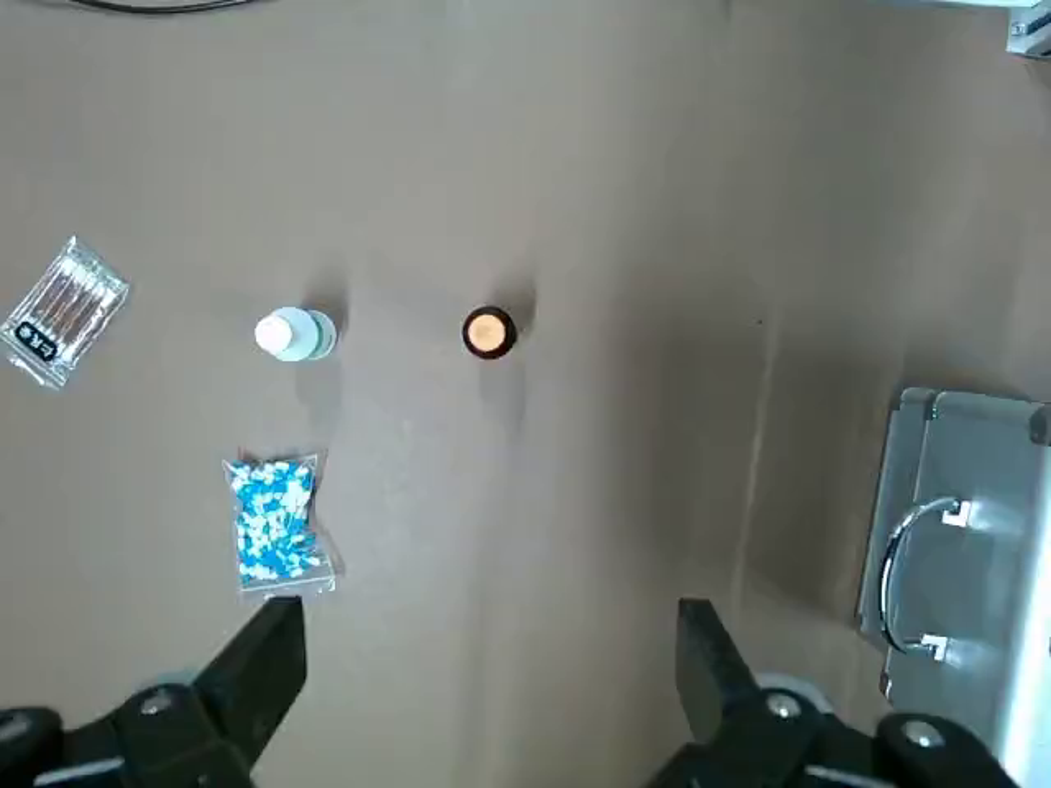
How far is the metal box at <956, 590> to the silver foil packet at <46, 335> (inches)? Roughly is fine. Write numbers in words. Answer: thirty-one inches
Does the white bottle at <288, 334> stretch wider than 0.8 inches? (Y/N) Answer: Y
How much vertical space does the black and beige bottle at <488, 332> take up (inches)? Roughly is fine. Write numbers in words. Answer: four inches
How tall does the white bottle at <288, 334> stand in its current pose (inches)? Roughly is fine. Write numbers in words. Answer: four inches
